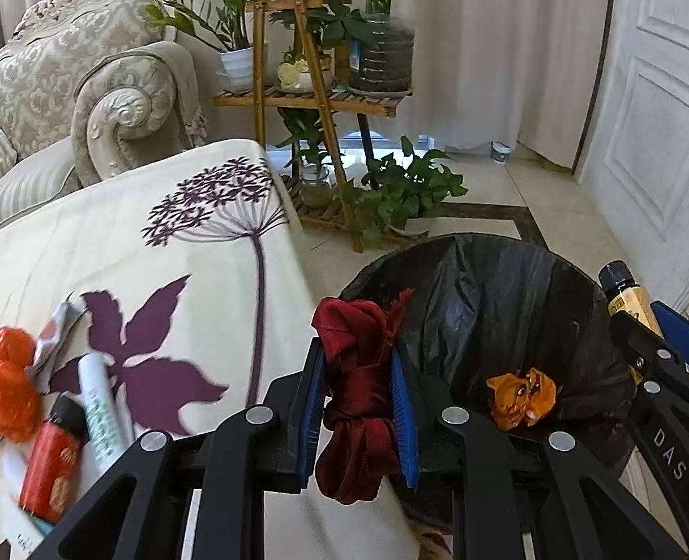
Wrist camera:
Query: Which lies at a shorter distance from the camera: point (657, 233) or point (604, 145)? Tell me briefly.
Result: Going with point (657, 233).
Query: I'm wondering how far point (625, 249) is from point (604, 145). Report lengths in inches. Tell me briefly.
Result: approx 18.9 inches
Query: Next: depth of point (625, 249) minus depth of point (613, 351). Report lengths in inches. Tell me briefly.
Result: Around 32.4 inches deeper.
Query: Where along the depth axis is point (169, 296), counting from the camera, in inches? Answer in a sentence.
Result: I'd estimate 7.6 inches.
